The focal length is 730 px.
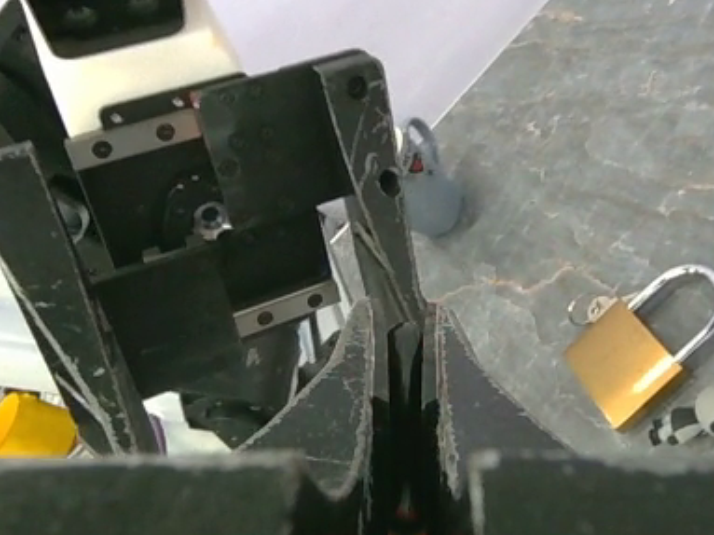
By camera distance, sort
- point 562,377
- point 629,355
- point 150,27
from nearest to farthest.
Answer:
point 150,27 → point 629,355 → point 562,377

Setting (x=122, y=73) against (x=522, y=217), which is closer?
(x=122, y=73)

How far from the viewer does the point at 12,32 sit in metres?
0.273

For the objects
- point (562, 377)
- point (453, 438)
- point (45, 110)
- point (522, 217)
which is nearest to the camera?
point (453, 438)

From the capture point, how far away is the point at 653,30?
1.777 feet

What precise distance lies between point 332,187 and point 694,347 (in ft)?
0.795

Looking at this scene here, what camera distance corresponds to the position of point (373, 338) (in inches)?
4.79

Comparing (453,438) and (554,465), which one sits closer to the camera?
(554,465)

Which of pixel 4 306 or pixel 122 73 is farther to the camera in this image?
pixel 4 306

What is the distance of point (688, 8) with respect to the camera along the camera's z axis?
20.59 inches

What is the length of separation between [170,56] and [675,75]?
399 mm

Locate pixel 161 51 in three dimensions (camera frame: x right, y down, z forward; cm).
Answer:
(-6.2, -7.0, 23.6)

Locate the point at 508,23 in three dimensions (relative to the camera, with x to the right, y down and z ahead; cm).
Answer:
(16.0, -25.9, 74.7)

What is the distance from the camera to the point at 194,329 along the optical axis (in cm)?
25.6

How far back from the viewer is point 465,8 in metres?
0.741

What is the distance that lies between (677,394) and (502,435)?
0.349m

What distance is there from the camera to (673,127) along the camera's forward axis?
18.89 inches

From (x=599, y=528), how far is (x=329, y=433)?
0.056 meters

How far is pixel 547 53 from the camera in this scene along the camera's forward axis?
636 millimetres

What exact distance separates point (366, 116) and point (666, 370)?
246 millimetres

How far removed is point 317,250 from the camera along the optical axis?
0.268 m

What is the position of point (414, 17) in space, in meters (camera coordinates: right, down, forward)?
(0.060, -0.258, 0.735)
